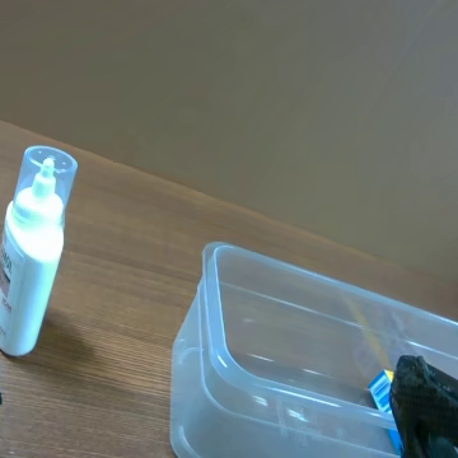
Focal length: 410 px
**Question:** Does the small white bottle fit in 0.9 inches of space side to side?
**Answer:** No.

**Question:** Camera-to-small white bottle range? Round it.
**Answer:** ~9 inches.

